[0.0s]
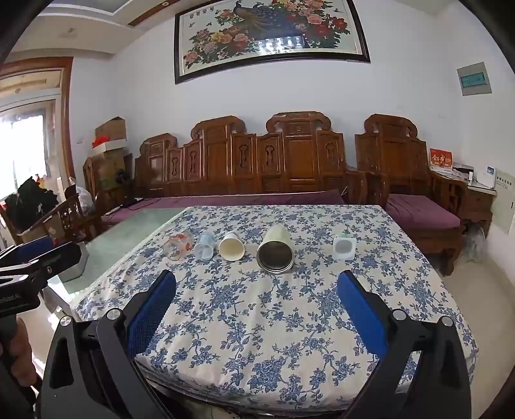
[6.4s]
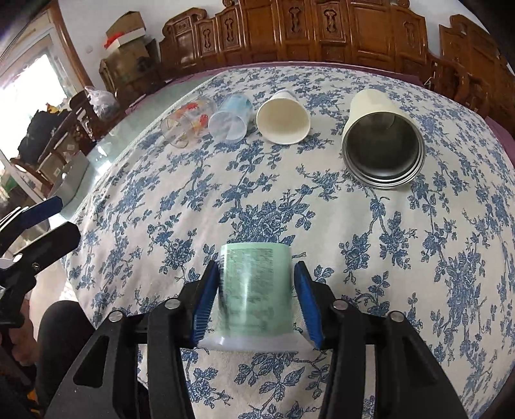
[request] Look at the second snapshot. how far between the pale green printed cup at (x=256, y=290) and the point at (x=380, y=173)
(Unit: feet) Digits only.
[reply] 0.6
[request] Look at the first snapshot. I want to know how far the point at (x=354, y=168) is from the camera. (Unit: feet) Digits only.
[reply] 4.0
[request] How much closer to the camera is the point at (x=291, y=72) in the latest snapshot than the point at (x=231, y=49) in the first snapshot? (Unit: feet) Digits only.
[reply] 2.8
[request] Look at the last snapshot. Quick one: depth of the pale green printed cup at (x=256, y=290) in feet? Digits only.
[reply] 0.3
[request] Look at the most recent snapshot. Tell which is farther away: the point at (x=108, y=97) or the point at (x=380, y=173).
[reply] point at (x=108, y=97)
